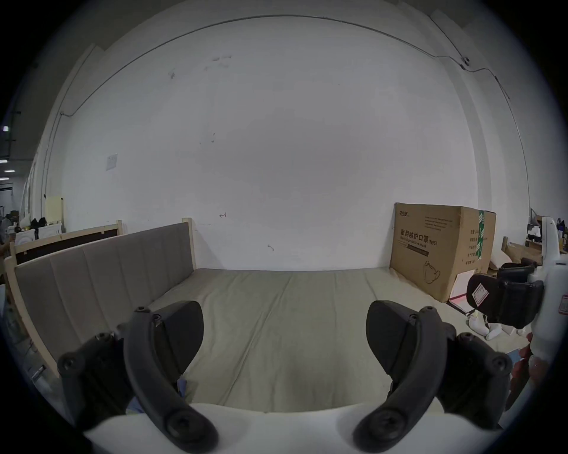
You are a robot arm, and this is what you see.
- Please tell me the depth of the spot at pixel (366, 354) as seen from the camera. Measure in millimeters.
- 389 millimeters from the camera.
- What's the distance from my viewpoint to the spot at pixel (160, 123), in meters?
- Roughly 0.988 meters.
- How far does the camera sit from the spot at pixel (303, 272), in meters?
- About 1.127 meters.
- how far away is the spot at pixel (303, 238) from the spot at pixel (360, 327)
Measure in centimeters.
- roughly 69.6 centimeters
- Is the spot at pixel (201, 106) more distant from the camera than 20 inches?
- Yes
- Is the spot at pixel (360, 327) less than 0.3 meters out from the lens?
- No
